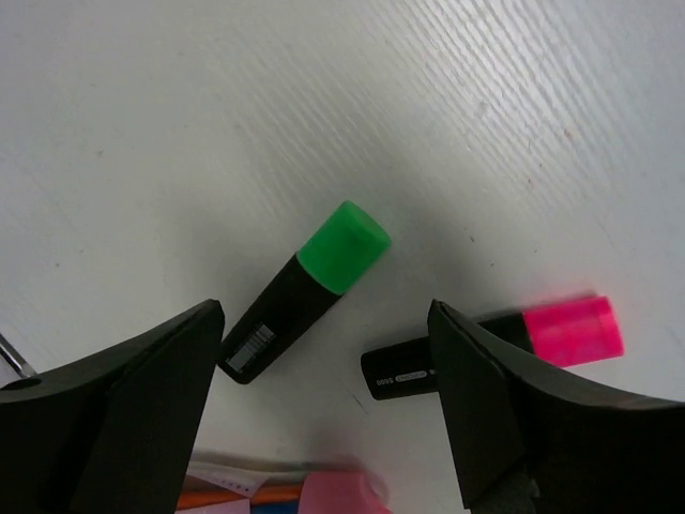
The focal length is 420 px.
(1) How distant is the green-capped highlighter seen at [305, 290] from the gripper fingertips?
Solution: 32 mm.
